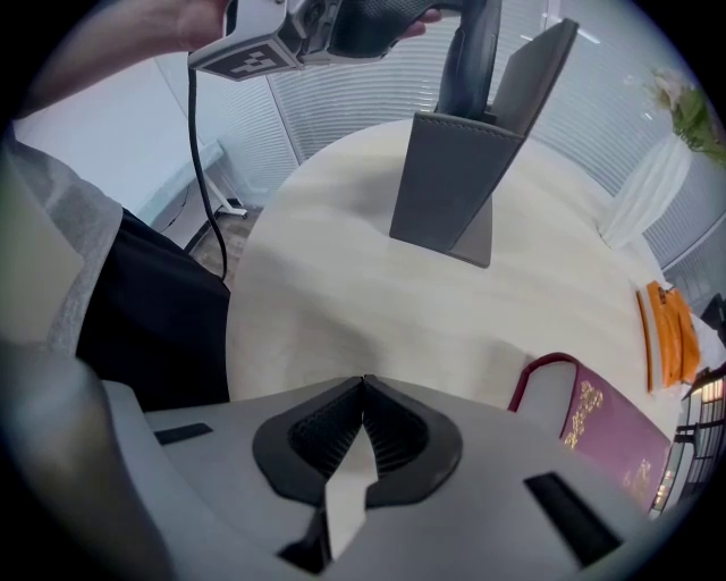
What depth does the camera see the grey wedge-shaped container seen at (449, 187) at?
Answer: 3.5 in.
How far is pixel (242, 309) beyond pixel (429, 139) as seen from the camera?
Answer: 2.9 in.
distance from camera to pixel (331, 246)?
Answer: 6.3 in.
